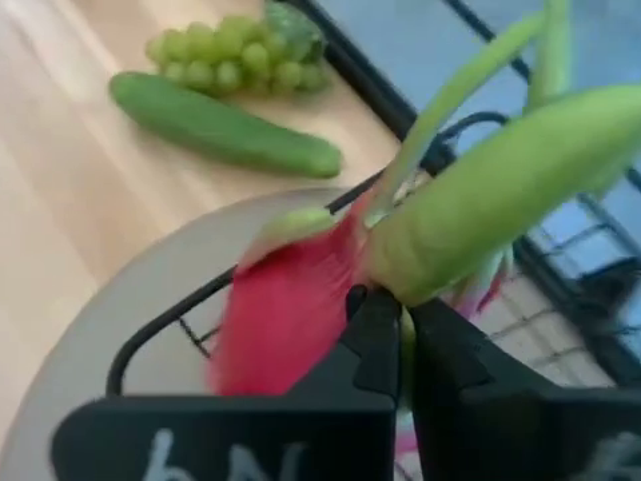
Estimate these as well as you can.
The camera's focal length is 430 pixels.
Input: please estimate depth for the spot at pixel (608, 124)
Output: 7.9 cm
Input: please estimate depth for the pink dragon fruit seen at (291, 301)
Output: 11.8 cm
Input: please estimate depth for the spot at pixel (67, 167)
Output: 30.3 cm
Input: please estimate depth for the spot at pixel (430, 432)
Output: 7.3 cm
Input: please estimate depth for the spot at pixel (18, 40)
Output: 33.5 cm
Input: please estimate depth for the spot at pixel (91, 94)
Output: 32.7 cm
